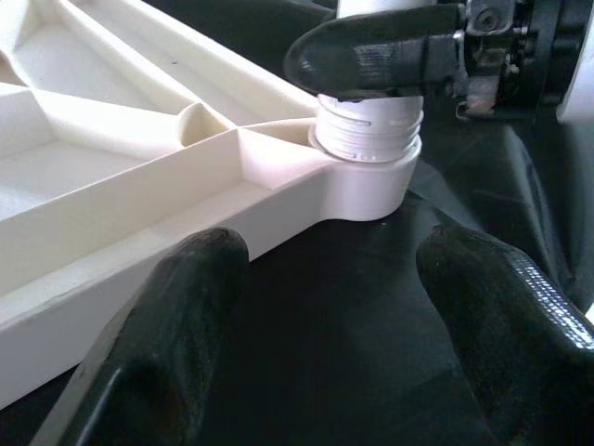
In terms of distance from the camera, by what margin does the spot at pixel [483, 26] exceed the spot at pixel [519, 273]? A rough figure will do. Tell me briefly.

4 cm farther.

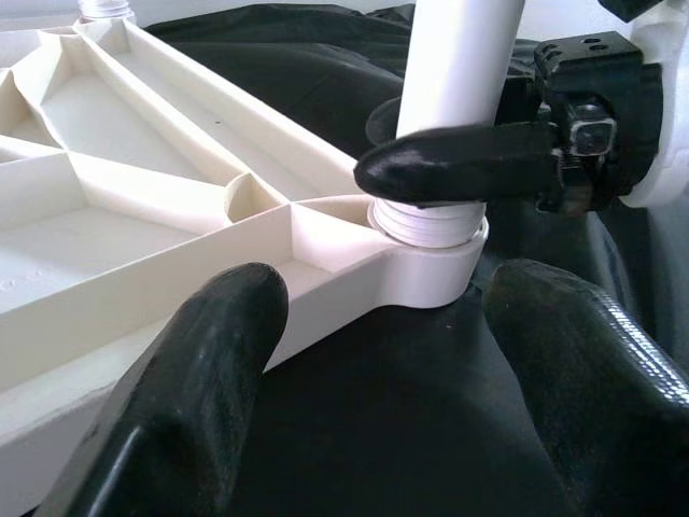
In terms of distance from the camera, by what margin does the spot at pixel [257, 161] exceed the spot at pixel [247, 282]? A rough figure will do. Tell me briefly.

16 cm farther.

